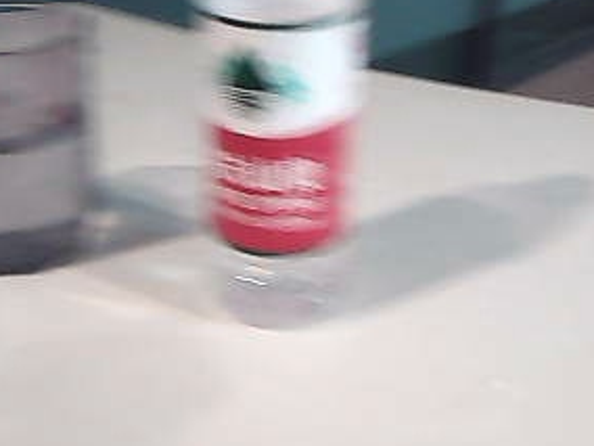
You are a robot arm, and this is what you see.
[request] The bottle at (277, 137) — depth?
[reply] 13.2 inches.
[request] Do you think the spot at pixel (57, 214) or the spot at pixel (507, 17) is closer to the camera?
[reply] The spot at pixel (57, 214).
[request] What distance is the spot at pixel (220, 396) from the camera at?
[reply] 13.7 inches.
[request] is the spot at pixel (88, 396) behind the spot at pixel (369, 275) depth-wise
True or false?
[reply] False.
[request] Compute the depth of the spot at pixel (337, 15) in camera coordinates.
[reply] 12.7 inches.
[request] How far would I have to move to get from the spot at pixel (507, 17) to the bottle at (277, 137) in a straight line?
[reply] 103.7 inches.
